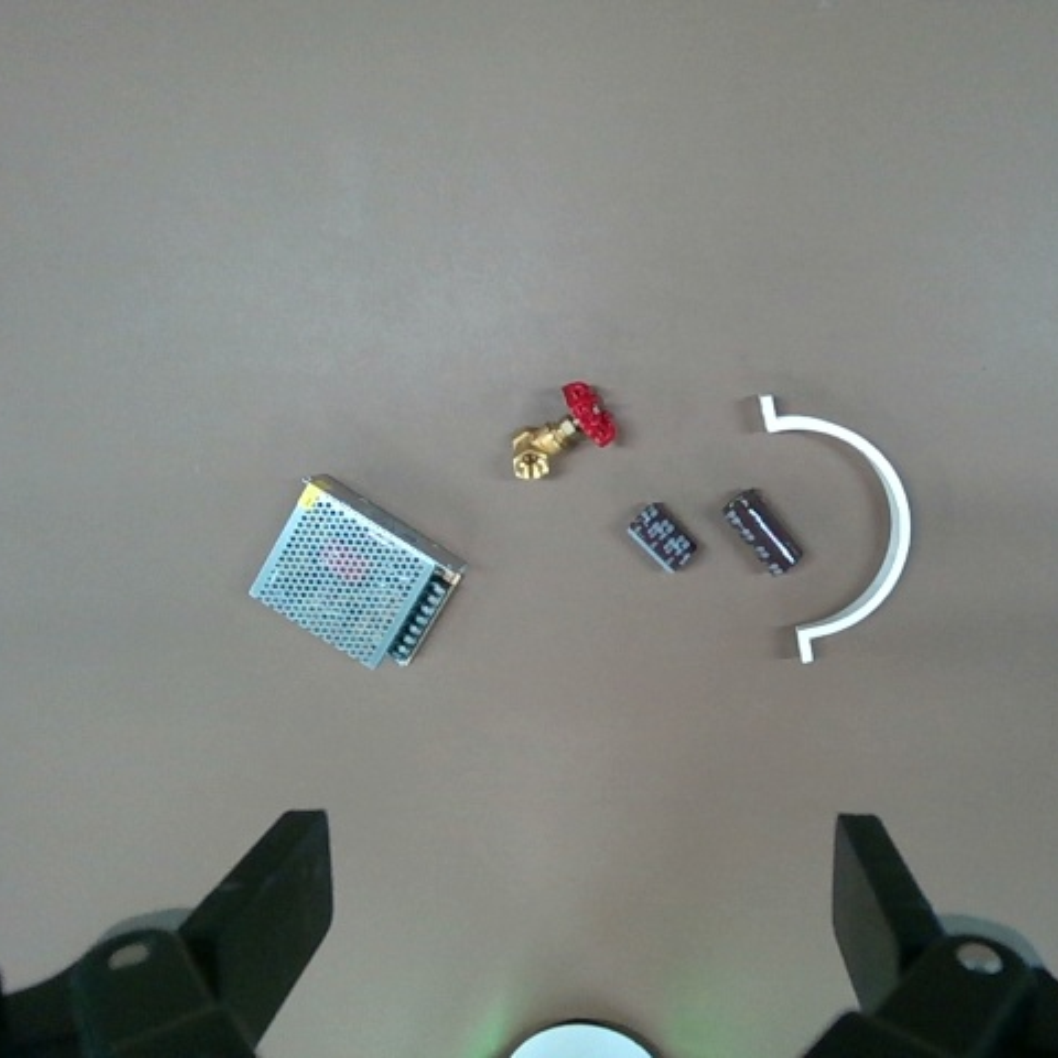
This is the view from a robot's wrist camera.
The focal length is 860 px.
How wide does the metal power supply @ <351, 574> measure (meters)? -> 0.126 m.
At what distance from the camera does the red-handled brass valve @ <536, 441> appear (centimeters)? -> 60.7 cm.
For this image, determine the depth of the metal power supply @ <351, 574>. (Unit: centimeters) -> 63.1 cm.
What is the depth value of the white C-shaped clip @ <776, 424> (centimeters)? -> 60.3 cm.
